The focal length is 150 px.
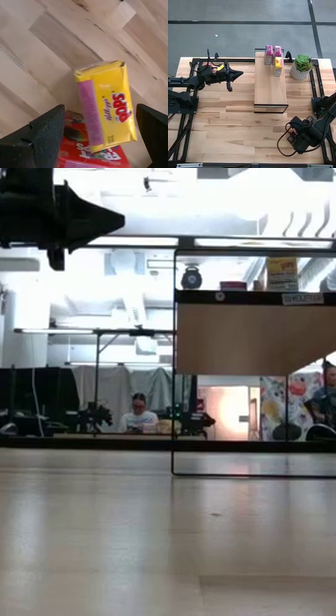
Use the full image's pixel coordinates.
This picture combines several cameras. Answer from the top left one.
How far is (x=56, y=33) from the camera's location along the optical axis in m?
0.226

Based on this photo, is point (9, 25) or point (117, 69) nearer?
point (117, 69)

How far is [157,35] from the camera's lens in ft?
0.764

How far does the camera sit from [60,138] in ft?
0.303

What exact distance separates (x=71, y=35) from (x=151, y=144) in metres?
0.188

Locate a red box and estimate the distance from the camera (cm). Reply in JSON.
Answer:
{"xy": [90, 156], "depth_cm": 13.8}

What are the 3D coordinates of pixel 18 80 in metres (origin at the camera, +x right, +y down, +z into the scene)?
(-0.099, -0.006, 0.232)

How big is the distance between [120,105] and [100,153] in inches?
2.42

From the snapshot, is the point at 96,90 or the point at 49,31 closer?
the point at 96,90

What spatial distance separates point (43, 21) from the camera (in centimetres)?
22.2

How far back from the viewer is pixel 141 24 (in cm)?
22.9

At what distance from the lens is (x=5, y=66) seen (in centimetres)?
22.9

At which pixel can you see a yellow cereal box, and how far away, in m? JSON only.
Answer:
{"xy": [106, 112], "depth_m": 0.115}

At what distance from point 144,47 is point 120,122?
161mm

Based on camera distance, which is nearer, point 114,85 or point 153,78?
point 114,85

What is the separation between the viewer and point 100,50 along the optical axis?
23.2 centimetres

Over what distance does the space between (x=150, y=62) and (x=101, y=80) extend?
15.8 centimetres

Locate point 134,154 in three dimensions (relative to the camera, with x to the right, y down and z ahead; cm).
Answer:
(8.7, 12.2, 25.9)

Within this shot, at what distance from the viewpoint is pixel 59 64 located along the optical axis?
23.2 cm
